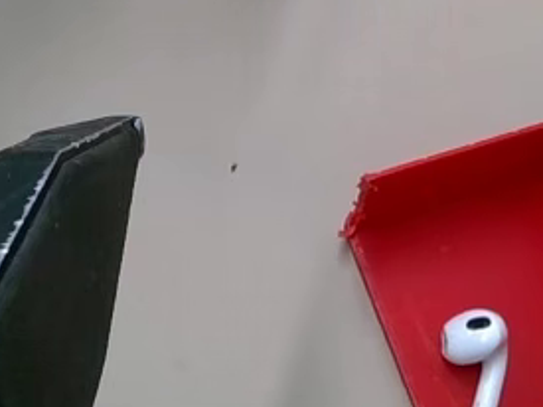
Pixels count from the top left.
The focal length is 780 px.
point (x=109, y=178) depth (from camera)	9.1 cm
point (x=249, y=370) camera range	23.2 cm
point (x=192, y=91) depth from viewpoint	27.1 cm
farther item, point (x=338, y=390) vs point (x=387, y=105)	point (x=387, y=105)
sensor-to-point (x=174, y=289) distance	24.2 cm
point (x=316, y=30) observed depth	28.2 cm
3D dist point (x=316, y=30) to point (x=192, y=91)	5.1 cm
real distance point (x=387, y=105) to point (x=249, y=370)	10.0 cm
